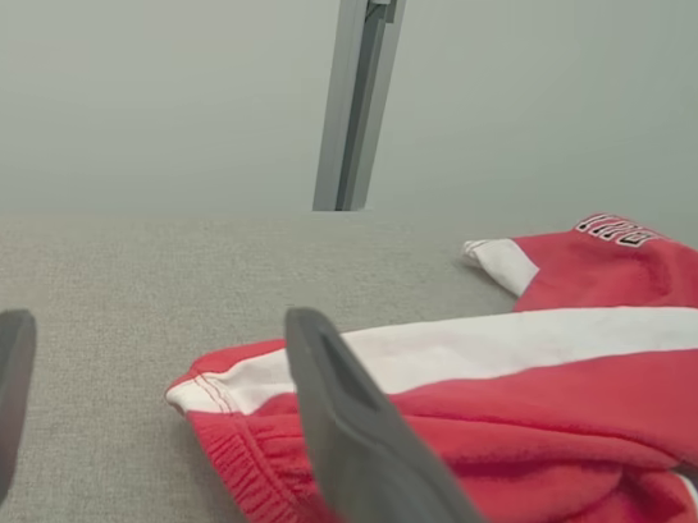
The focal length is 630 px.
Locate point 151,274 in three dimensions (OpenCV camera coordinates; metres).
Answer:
(-0.117, 0.007, 0.365)

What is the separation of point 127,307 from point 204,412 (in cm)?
12.8

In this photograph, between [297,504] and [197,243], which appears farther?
[197,243]

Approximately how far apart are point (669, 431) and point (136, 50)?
0.611 meters

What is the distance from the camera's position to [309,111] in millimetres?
759

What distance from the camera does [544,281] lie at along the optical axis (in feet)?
1.136

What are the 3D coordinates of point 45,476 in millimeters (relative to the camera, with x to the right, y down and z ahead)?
(-113, 83, 217)

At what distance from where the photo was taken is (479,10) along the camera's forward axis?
76.1 centimetres

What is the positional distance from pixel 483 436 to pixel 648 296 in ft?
0.483

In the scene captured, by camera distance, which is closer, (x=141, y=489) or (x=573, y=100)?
(x=141, y=489)

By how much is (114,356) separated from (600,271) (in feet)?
0.768

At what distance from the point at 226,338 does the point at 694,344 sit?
19.6 cm

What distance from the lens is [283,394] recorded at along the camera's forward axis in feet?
0.764

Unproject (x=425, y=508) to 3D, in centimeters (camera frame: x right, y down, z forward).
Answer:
(0.8, 2.6, 7.1)

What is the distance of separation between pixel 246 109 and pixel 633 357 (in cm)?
55.2

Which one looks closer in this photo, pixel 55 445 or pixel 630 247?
pixel 55 445

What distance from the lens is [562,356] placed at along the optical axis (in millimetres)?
271

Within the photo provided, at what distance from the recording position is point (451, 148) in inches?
32.92

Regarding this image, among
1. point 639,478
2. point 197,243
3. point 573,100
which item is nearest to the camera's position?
point 639,478

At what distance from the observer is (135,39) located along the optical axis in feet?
2.164

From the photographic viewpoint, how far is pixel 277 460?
0.189 metres

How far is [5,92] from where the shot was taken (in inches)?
25.20

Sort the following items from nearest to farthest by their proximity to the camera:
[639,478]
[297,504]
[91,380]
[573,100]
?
1. [297,504]
2. [639,478]
3. [91,380]
4. [573,100]
